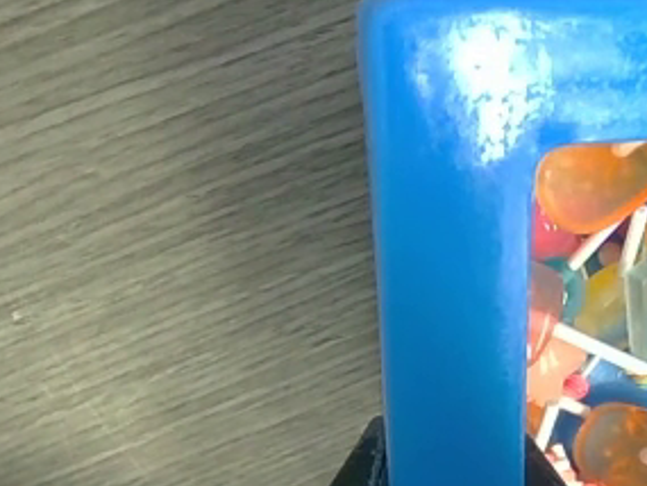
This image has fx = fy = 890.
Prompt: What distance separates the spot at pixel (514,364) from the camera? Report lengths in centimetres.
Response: Roughly 8.3cm

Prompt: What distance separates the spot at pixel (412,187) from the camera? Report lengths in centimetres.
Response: Roughly 7.8cm

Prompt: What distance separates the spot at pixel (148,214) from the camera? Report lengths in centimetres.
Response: Roughly 17.8cm

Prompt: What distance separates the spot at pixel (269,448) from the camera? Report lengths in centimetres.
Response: Roughly 19.6cm

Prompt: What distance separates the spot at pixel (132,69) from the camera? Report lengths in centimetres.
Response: Roughly 17.0cm

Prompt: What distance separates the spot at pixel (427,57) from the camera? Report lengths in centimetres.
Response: Roughly 7.4cm

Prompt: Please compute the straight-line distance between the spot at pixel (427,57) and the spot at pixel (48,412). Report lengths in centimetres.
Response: Roughly 13.9cm

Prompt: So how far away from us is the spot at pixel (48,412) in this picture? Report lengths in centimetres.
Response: Roughly 18.7cm

